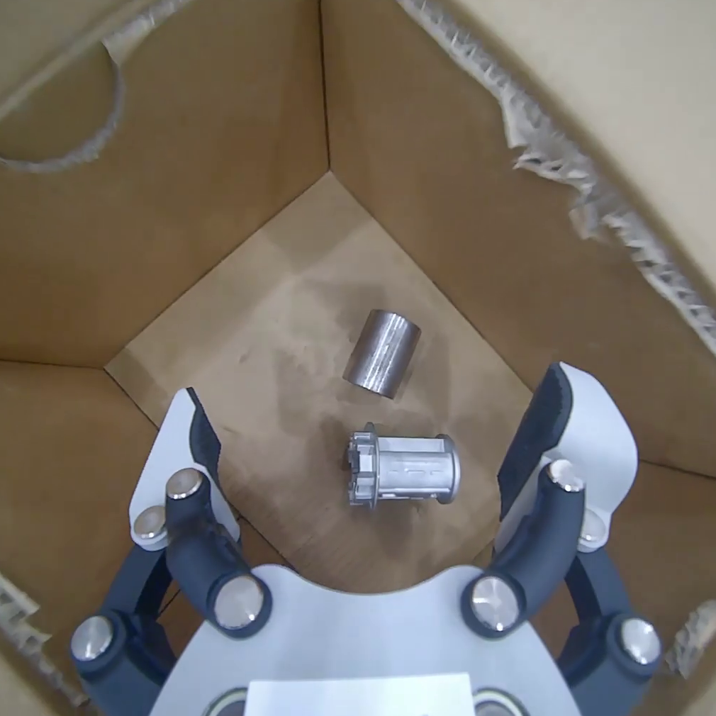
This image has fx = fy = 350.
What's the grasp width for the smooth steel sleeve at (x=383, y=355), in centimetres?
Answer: 3.7 centimetres
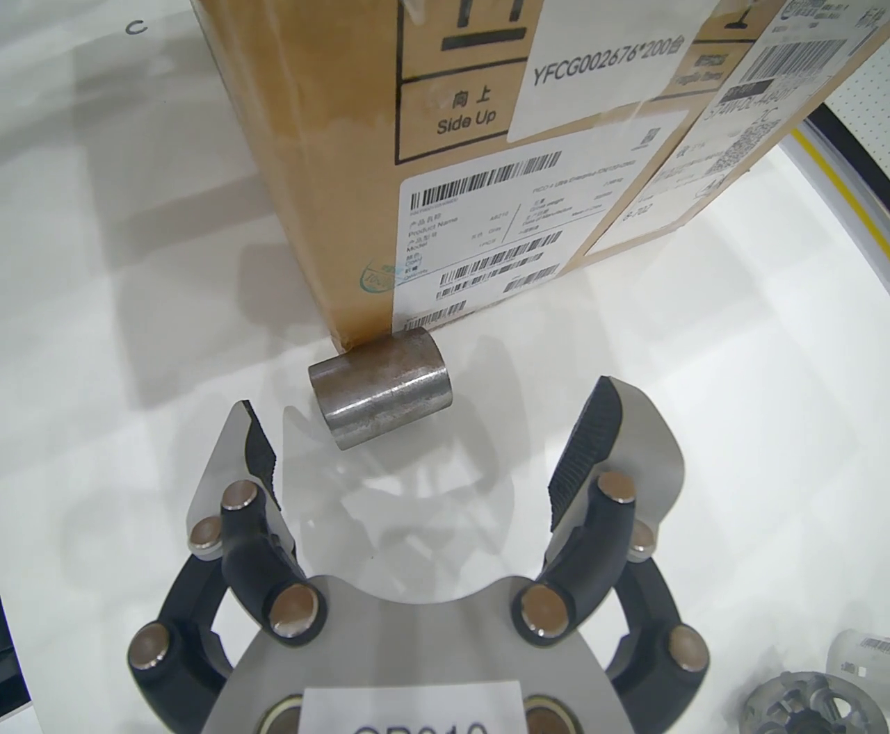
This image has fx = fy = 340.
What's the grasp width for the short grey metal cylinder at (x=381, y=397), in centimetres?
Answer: 5.2 centimetres
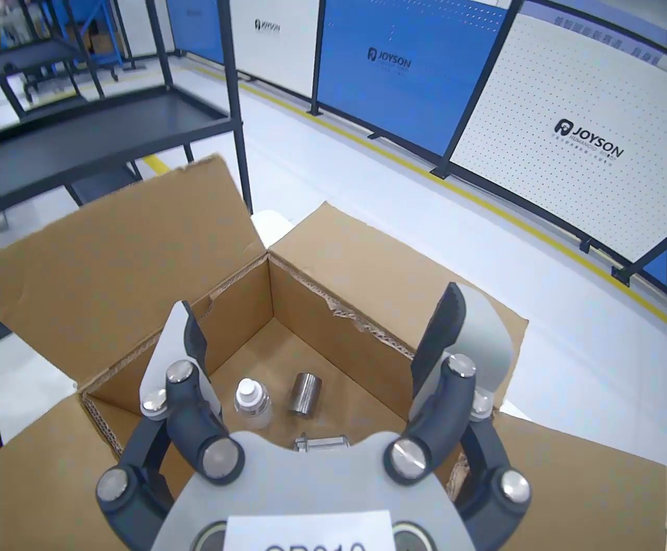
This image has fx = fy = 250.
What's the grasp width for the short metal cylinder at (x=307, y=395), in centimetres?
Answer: 3.7 centimetres
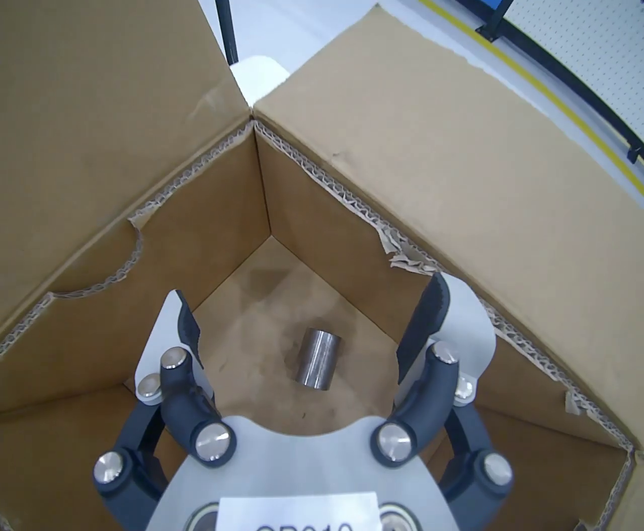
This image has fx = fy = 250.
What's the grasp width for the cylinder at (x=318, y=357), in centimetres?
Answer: 3.5 centimetres
